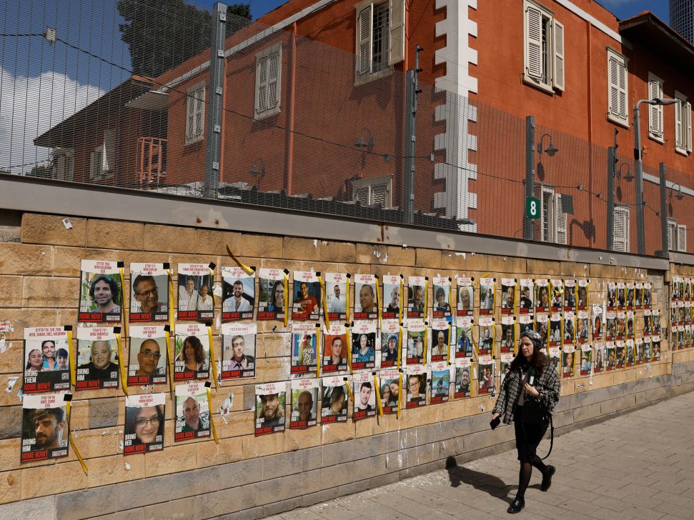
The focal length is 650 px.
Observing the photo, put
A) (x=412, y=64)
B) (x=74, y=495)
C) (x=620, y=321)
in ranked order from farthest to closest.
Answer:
(x=412, y=64) → (x=620, y=321) → (x=74, y=495)

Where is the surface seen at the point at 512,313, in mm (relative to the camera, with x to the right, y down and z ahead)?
(2053, 658, 8064)

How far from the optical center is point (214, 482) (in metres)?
5.12

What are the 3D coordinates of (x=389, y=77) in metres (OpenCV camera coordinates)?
(0.46, -1.95, 6.94)

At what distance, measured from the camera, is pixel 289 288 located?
18.5ft

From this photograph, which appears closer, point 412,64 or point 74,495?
point 74,495

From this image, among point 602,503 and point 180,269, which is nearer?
point 180,269

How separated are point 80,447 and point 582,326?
7002mm

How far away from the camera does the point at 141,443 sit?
4.74 m

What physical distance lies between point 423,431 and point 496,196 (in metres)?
3.11

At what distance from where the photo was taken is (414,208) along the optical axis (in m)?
6.92

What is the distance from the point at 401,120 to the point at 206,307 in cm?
317

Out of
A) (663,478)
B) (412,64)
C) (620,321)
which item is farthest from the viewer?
(412,64)

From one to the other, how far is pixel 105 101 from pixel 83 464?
2.57 m

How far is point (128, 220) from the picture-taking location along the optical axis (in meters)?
4.71

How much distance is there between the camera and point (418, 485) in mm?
6536

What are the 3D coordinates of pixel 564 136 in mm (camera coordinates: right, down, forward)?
(3261, -1862, 9720)

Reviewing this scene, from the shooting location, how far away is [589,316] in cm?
939

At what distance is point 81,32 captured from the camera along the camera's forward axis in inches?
185

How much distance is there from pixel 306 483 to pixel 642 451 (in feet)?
15.5

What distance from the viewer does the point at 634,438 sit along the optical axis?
8.82 meters

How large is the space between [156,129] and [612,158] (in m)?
8.17

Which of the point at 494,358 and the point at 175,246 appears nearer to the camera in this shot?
the point at 175,246
